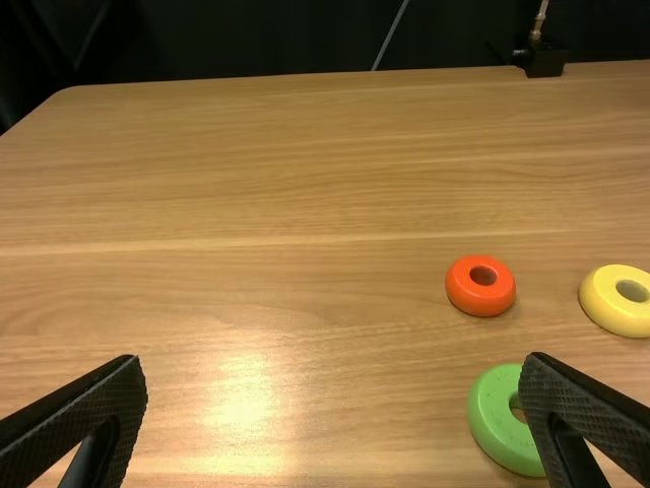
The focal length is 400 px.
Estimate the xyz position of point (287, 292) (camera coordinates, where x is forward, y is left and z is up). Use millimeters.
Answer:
(274, 28, -34)

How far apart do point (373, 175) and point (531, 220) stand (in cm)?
14.2

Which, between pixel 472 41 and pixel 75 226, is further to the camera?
pixel 472 41

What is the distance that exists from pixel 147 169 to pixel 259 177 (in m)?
0.120

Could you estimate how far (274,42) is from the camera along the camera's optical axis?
606mm

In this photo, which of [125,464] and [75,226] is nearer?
[125,464]

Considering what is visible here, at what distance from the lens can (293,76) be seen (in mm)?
570

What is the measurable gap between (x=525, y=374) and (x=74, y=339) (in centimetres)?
27.0

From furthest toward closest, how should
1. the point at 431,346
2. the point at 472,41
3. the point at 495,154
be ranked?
the point at 472,41, the point at 495,154, the point at 431,346

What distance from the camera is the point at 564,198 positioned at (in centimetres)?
33.7

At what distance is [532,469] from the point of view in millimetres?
174

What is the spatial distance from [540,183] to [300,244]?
0.224 metres

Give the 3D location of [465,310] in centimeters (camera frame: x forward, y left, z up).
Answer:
(24.9, -8.6, -4.3)

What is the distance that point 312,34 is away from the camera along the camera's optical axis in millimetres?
598

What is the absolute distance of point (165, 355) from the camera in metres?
0.242

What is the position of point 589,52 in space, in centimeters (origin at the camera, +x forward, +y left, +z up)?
(61.5, -40.9, 29.7)

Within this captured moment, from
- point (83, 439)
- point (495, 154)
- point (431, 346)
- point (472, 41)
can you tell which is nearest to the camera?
point (83, 439)

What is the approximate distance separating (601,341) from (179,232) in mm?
308

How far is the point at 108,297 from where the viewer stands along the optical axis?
0.279 m

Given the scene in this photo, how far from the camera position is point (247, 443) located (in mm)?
201

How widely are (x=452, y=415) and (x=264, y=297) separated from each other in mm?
137

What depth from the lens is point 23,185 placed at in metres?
0.390

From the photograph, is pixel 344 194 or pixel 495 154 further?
pixel 495 154
